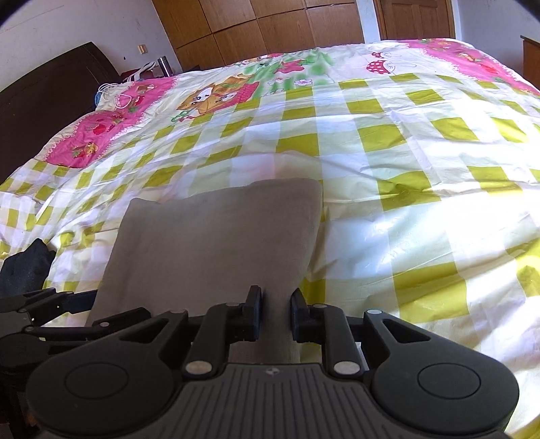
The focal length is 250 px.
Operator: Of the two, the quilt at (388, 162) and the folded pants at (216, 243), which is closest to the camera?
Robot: The folded pants, by the look of it.
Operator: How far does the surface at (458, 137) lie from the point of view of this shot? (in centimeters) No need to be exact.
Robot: I'd estimate 25 centimeters.
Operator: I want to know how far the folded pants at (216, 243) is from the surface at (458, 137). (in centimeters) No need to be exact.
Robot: Roughly 31 centimeters.
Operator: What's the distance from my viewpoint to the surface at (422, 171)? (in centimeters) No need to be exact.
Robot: It's 23 centimeters away.
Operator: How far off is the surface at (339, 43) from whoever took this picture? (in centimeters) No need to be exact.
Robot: It's roughly 173 centimeters from the lens.
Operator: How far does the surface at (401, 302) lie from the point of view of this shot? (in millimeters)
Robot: I'd say 157 millimeters.
